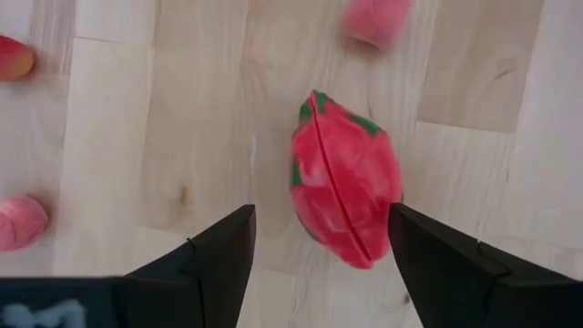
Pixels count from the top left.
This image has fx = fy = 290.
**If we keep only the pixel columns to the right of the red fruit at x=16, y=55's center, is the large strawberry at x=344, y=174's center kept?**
yes

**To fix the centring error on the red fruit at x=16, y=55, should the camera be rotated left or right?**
left

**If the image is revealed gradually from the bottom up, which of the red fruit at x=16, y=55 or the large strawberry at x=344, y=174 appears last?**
the red fruit

